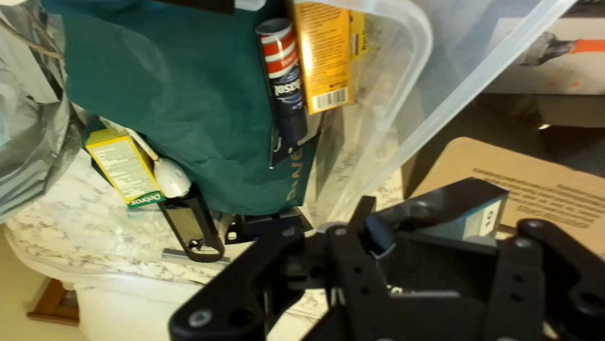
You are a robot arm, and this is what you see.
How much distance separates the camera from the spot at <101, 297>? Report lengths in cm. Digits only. 124.7
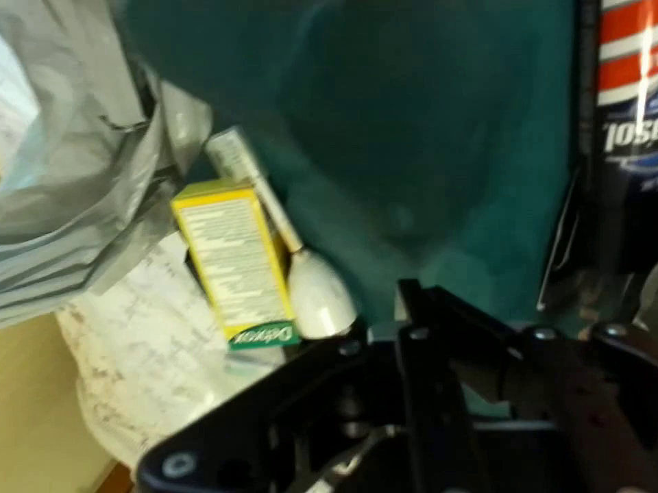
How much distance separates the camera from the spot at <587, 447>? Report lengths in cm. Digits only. 7.6
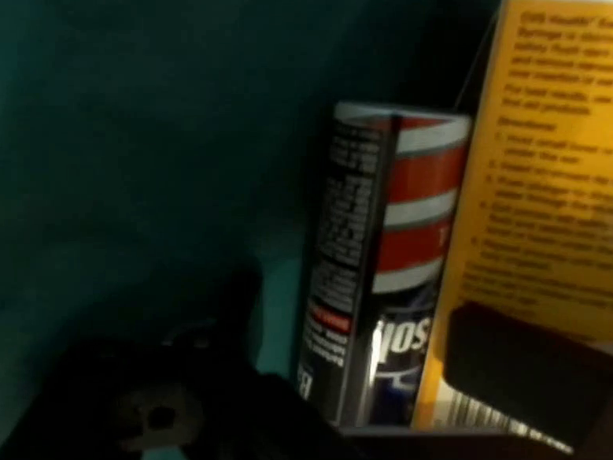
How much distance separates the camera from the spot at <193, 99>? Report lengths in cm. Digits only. 11.1
